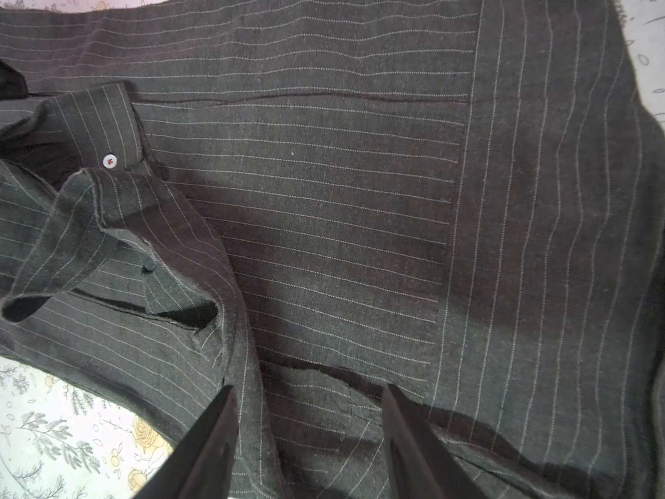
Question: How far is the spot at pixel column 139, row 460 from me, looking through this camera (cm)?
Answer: Maybe 22.1 centimeters.

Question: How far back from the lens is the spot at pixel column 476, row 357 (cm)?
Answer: Depth: 17.2 centimeters.

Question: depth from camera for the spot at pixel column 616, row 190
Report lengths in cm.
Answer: Maybe 15.9 centimeters.

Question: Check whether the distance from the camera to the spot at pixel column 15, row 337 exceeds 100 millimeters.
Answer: Yep.

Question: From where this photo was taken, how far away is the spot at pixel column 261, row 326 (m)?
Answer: The spot at pixel column 261, row 326 sits about 0.205 meters away.

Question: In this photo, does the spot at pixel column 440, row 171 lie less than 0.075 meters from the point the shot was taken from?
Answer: Nope.

